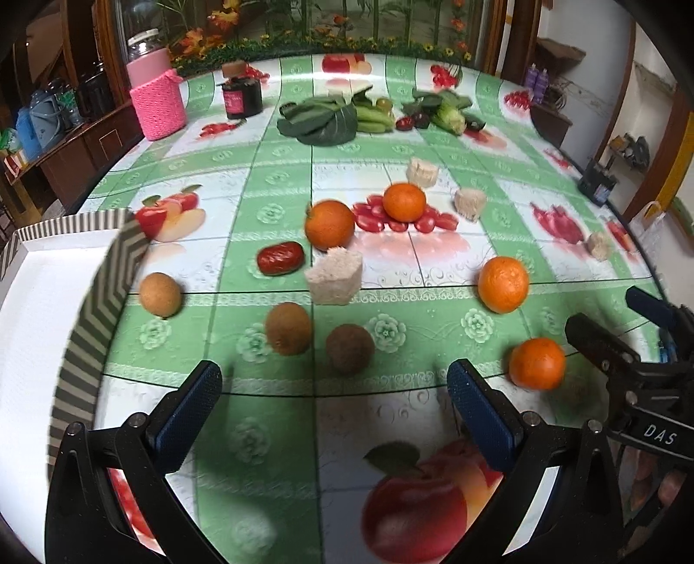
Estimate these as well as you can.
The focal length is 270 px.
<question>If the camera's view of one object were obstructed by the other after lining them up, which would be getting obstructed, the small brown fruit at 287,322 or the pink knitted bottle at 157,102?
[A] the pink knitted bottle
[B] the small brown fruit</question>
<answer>[A]</answer>
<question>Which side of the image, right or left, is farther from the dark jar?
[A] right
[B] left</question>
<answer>[A]</answer>
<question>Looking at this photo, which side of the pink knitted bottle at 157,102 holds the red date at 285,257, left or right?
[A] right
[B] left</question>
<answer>[A]</answer>
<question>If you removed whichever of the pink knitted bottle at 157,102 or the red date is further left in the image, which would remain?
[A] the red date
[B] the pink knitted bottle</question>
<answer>[A]</answer>
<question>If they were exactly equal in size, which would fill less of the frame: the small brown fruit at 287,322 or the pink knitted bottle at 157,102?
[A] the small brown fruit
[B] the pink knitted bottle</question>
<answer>[B]</answer>
